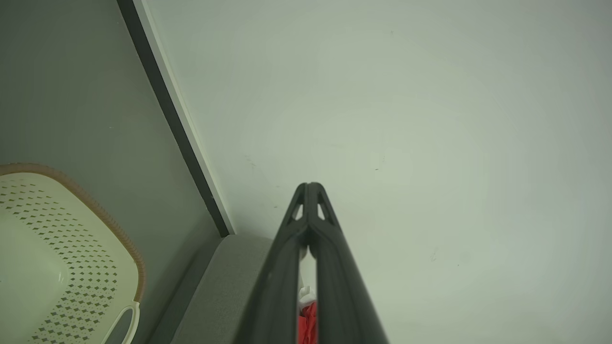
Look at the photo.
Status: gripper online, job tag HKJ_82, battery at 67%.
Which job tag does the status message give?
HKJ_82
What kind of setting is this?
It looks like an indoor space with a plain, pale wall and a grey surface next to it.
what is distance of the surface at (508, 119) to the camera
Give it in centimeters. Reply in plain English.
Looking through the camera, the surface at (508, 119) is about 58 cm away.
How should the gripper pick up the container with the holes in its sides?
Grip it by the rim or the handle at its edge, without squeezing hard enough to bend it.
Hey, which is nearer the camera, the spot seen at (224, 286) or the basket seen at (58, 258)? Reply in plain English.
Of the spot seen at (224, 286) and the basket seen at (58, 258), the camera is closer to the basket.
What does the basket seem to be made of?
Plastic, by the look of it
